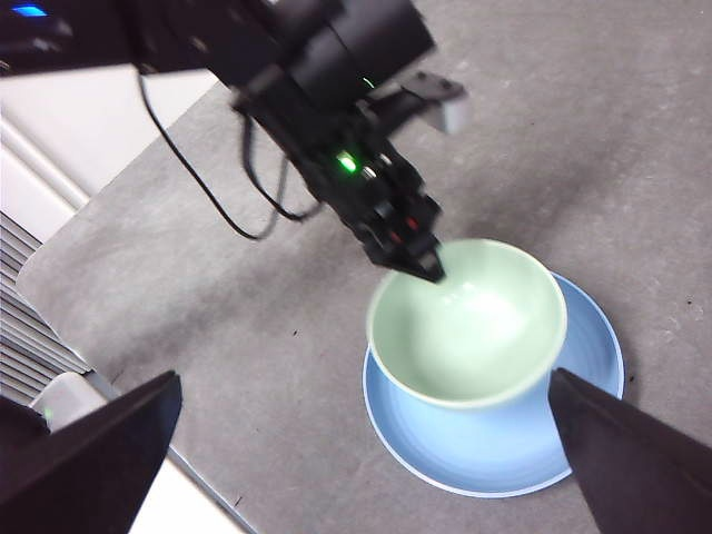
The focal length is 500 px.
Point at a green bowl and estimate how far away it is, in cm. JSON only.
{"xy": [468, 339], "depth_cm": 38.0}
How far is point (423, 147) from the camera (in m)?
0.61
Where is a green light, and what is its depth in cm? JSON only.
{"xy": [345, 158], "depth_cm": 30.2}
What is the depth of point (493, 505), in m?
0.36
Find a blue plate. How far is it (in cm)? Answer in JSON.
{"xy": [501, 451], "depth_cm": 37.6}
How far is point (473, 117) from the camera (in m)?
0.61
